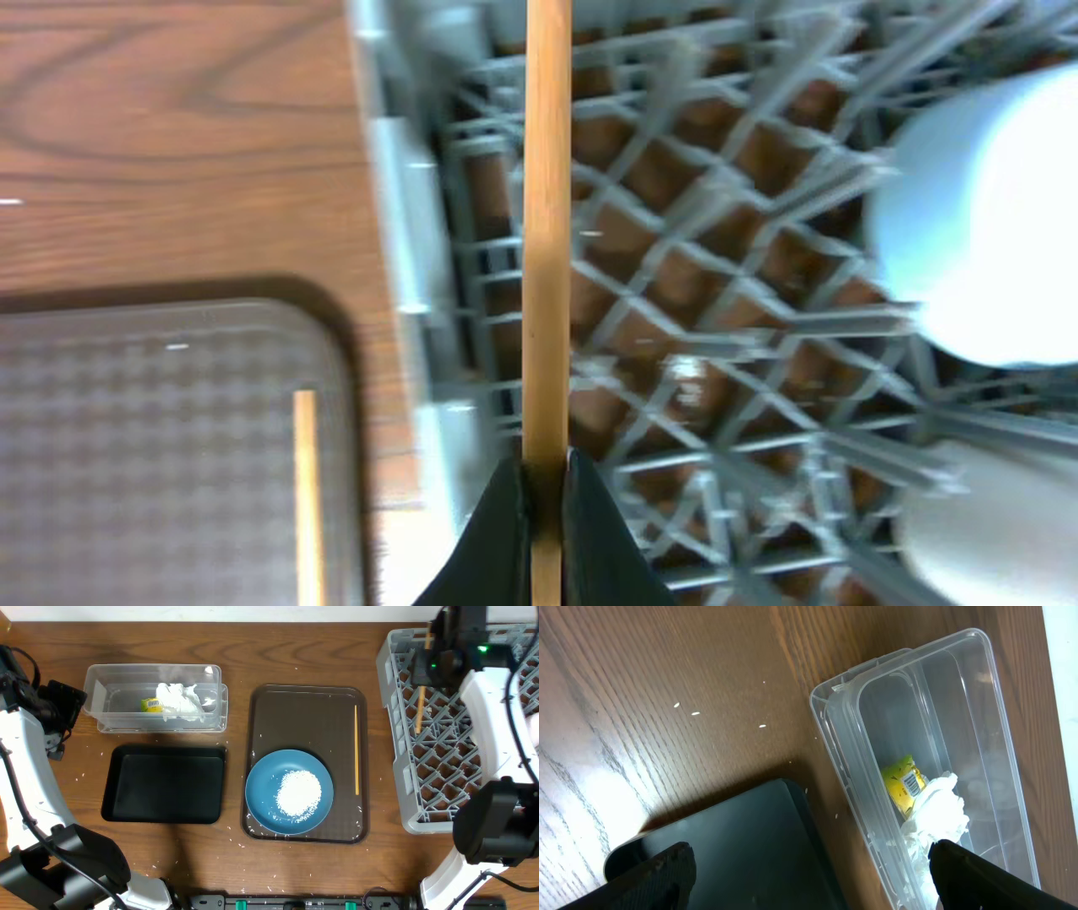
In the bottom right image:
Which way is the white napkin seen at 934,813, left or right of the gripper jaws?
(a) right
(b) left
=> (a) right
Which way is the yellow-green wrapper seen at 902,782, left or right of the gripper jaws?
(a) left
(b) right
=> (b) right
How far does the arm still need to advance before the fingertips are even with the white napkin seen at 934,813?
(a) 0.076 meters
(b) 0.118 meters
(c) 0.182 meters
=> (c) 0.182 meters
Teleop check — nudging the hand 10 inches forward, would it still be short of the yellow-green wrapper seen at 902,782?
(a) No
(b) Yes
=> (a) No
